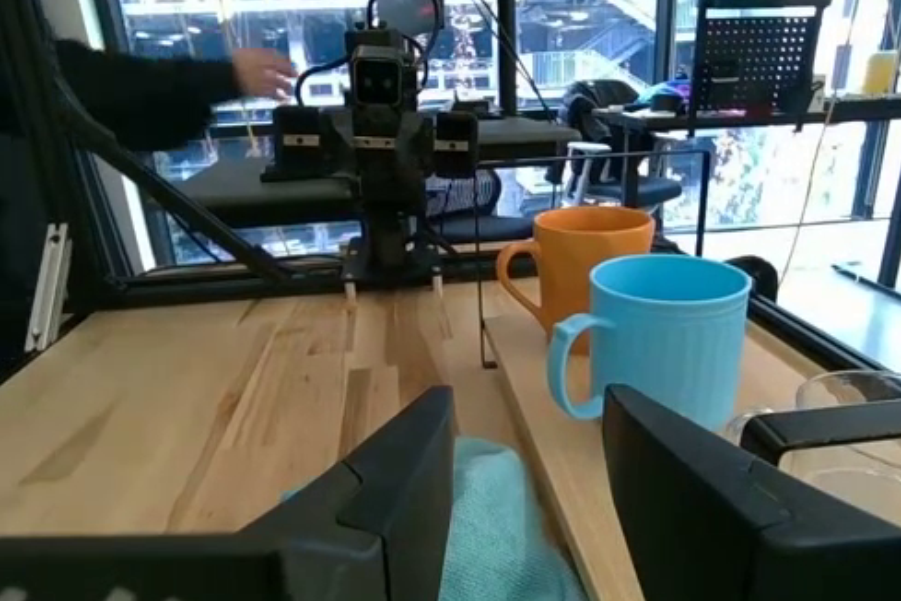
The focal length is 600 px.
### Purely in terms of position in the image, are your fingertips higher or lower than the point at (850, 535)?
higher

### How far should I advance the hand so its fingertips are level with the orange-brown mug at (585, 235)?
roughly 32.4 cm

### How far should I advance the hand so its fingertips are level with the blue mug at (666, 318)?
roughly 17.9 cm

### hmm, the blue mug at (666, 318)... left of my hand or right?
right

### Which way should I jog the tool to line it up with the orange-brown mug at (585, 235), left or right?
right

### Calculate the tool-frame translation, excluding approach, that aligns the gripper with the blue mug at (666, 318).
8.1 cm to the right / 5.4 cm down

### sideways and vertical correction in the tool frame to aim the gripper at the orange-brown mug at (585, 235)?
6.5 cm to the right / 4.8 cm down

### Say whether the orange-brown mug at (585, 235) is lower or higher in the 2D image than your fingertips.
higher

